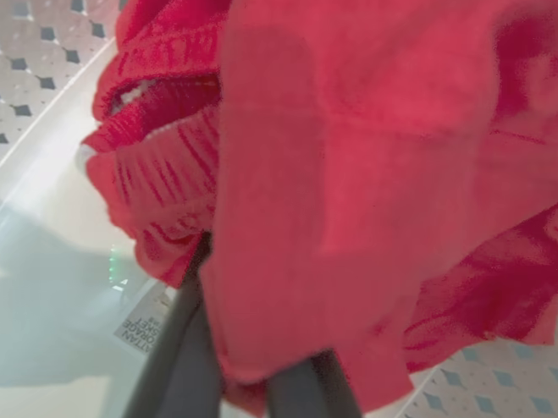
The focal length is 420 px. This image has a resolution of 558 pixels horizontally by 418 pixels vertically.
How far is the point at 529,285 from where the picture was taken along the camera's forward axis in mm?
171

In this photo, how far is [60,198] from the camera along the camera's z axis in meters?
0.150

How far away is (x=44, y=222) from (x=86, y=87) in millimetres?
55

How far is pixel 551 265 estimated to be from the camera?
16.7cm

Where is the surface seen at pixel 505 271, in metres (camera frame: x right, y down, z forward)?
(0.088, 0.024, 0.172)

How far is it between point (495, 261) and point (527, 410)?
55mm

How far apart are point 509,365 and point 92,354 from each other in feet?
0.557

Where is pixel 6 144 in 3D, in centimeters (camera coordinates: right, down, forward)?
(-8.3, -2.0, 11.7)

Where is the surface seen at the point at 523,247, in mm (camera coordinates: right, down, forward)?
(92, 14, 167)

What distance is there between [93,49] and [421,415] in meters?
0.195

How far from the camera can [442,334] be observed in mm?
178

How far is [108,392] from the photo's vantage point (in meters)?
0.173

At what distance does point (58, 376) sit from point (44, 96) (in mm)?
117

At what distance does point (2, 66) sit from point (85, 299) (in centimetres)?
10.1

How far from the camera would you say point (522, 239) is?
0.165 metres

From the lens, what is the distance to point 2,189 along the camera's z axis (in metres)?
0.129

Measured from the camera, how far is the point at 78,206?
15.4 cm

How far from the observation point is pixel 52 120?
5.15 inches
